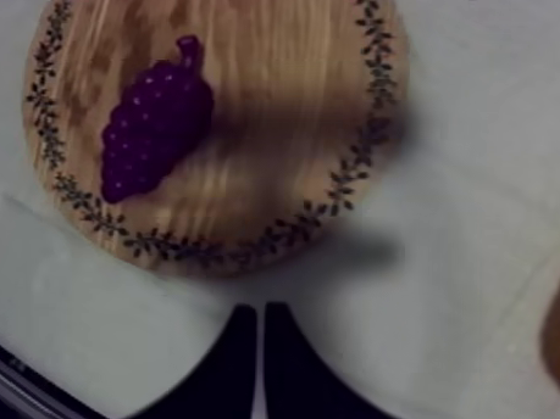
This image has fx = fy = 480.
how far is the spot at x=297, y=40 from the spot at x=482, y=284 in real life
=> 22.5 centimetres
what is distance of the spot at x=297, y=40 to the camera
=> 33.2 centimetres
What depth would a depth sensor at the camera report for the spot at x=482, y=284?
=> 32.3 centimetres
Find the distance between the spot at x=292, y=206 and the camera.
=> 32.8 centimetres
